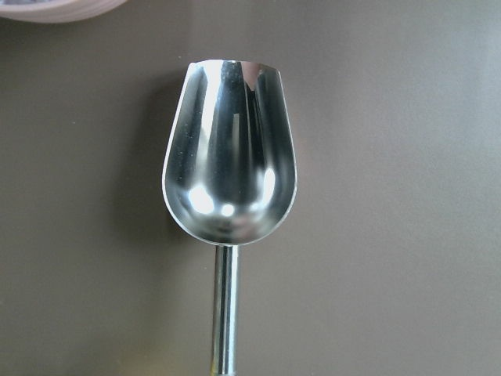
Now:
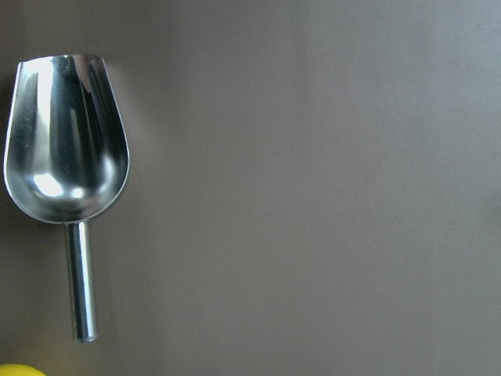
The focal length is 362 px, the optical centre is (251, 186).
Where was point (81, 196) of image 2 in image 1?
[232, 213]
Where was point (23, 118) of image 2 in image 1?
[183, 123]
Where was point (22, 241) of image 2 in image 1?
[149, 251]
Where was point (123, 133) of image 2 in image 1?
[292, 158]
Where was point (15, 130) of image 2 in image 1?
[176, 135]
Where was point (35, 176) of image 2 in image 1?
[188, 187]
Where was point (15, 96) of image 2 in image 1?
[181, 99]
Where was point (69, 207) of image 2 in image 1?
[220, 226]
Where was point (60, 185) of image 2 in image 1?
[212, 199]
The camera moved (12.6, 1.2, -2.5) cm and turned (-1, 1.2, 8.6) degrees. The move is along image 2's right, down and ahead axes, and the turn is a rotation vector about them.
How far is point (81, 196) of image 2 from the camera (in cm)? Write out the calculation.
In image 1: (232, 213)
Lens distortion: small
With the camera's turn undone = (232, 213) rotated by (1, -1.2, -8.6) degrees = (228, 210)
Disparity in x = 228 - 81 = 147 px
Pixels from centre = 228 - 251 = -23 px
Depth = (focal length · move right - pixels from centre · move ahead) / disparity = (362 · 12.6 - (-23) · (-2.5)) / 147 = (4561.2 - 57.5) / 147 = 4503.7 / 147 = 30.6 cm
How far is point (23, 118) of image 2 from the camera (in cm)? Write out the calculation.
In image 1: (183, 123)
Lens distortion: small
With the camera's turn undone = (183, 123) rotated by (1, -1.2, -8.6) degrees = (166, 128)
Disparity in x = 166 - 23 = 143 px
Pixels from centre = 166 - 251 = -85 px
Depth = (focal length · move right - pixels from centre · move ahead) / disparity = (362 · 12.6 - (-85) · (-2.5)) / 143 = (4561.2 - 212.5) / 143 = 4348.7 / 143 = 30.4 cm
